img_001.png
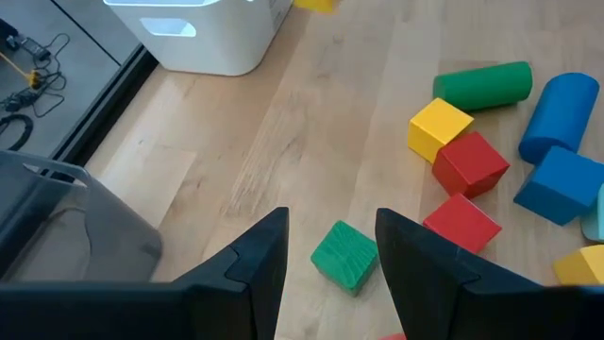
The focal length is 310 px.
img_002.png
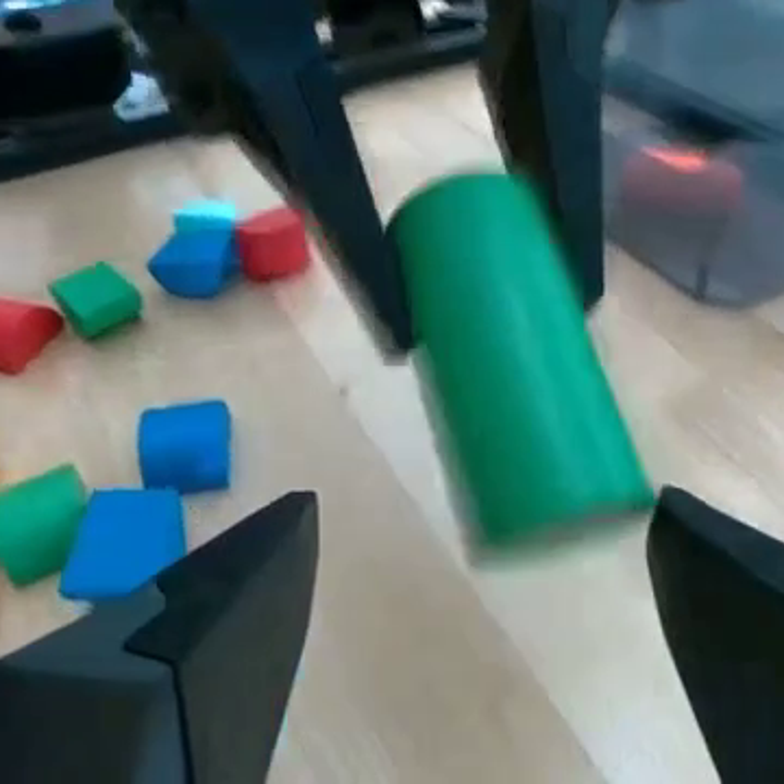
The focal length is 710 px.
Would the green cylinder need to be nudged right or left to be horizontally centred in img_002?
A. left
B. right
A. left
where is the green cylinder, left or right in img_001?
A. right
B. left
A. right
